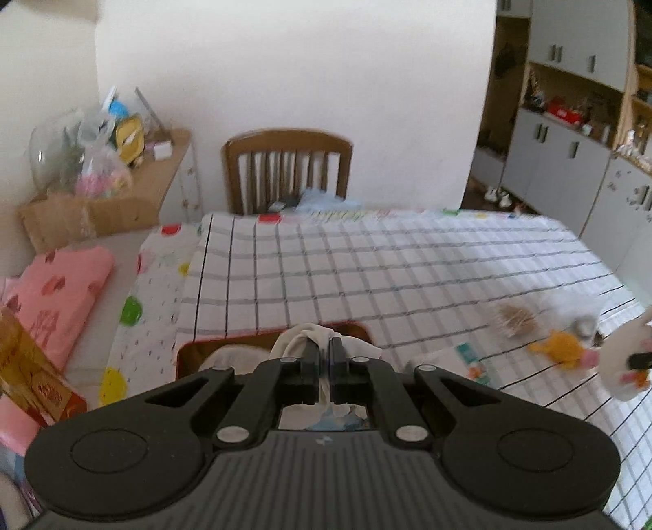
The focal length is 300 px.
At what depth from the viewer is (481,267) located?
1.570 ft

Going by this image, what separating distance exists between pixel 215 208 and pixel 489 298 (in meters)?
1.072

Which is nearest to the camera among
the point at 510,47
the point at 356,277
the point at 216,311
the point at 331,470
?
the point at 331,470

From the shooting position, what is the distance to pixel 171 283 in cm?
40.2

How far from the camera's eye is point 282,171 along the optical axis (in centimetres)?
109.3

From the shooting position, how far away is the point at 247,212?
1.178 meters

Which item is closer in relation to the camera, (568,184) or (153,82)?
(153,82)

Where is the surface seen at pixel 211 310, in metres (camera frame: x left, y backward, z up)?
(0.141, -0.367, -0.048)

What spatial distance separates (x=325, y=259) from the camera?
0.465m

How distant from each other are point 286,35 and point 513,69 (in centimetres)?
261.3

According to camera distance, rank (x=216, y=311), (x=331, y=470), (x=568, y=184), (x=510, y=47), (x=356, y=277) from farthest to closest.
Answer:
(x=510, y=47), (x=568, y=184), (x=356, y=277), (x=216, y=311), (x=331, y=470)

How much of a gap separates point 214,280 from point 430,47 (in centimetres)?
121.8

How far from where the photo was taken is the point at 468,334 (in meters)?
0.363

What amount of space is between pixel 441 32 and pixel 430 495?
141.4 centimetres

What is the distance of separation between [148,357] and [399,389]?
32.7 centimetres

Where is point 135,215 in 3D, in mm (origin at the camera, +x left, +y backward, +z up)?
(360, -500, 110)

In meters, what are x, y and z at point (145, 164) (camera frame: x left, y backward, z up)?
(0.504, -0.721, 0.303)

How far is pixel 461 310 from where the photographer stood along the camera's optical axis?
1.303ft

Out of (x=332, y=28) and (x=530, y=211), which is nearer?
(x=332, y=28)

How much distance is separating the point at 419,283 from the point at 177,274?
35.7 centimetres

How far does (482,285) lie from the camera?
44.0 cm

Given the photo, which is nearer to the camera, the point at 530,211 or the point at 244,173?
the point at 244,173

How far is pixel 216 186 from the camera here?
44.15 inches
